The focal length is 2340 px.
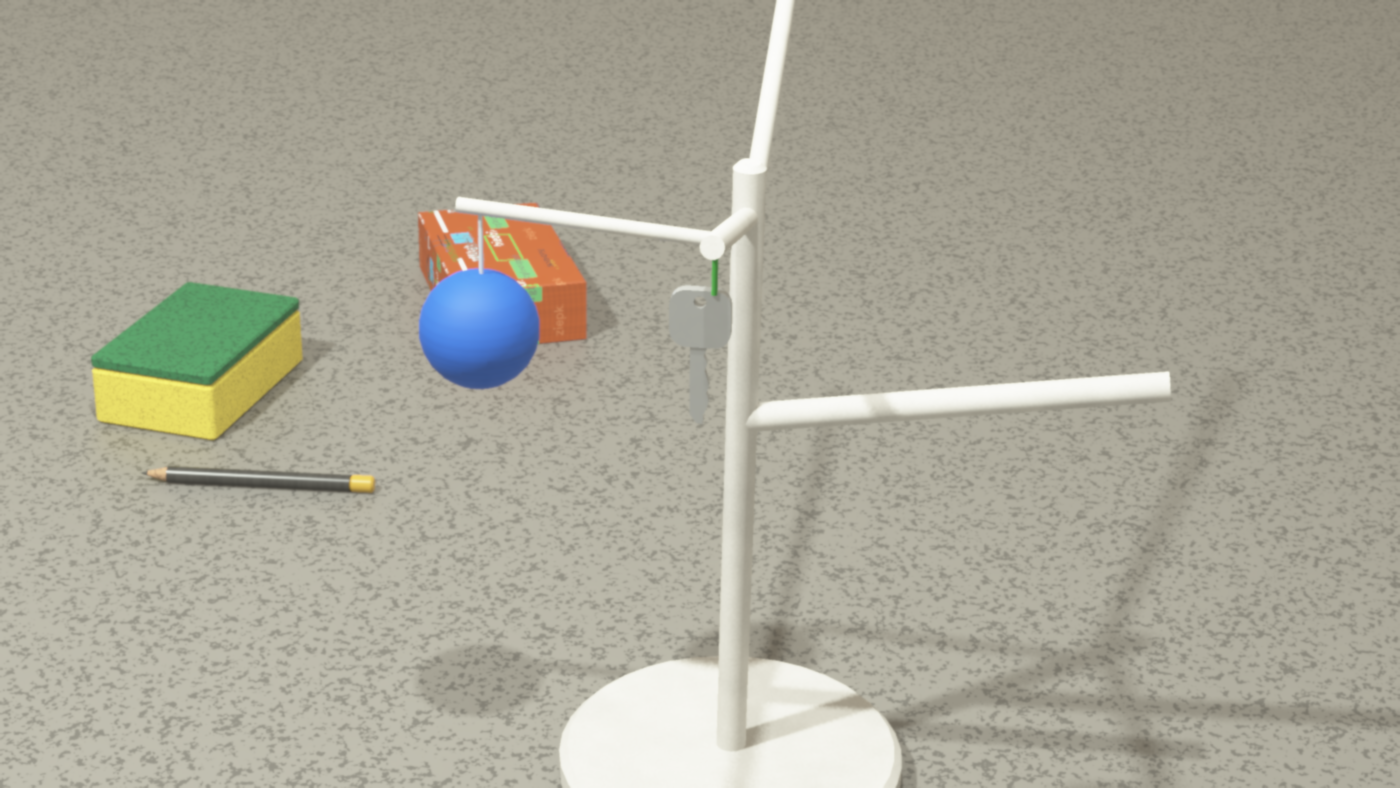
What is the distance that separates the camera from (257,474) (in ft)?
3.575

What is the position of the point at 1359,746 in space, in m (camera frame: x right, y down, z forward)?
(0.260, 0.139, 0.920)

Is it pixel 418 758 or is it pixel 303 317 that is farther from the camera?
pixel 303 317

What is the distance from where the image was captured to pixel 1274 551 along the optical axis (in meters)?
1.060

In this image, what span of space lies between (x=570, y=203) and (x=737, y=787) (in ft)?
2.083

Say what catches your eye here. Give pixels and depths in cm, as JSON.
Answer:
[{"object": "key", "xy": [699, 335], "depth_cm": 72.2}, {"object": "sponge", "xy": [197, 360], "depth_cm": 113.3}]

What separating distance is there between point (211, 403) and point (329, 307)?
169 millimetres

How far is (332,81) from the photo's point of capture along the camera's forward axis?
163.5 cm

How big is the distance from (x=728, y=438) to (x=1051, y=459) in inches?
13.74

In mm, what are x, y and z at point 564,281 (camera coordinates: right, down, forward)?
(-72, -59, 1235)

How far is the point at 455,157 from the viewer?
59.14 inches

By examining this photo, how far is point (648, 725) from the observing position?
0.898 metres

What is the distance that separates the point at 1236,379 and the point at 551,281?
0.363m

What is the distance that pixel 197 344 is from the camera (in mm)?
1150

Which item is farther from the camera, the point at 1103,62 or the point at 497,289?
the point at 1103,62

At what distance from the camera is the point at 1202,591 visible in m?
1.026

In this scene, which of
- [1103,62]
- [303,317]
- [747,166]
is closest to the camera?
[747,166]

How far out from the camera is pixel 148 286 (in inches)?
51.33
